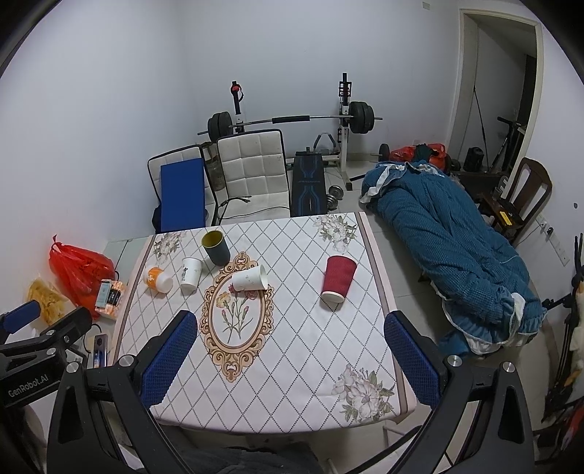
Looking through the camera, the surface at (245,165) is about 4.7 feet away.
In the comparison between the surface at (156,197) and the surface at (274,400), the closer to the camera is the surface at (274,400).
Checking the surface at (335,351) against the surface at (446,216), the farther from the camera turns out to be the surface at (446,216).
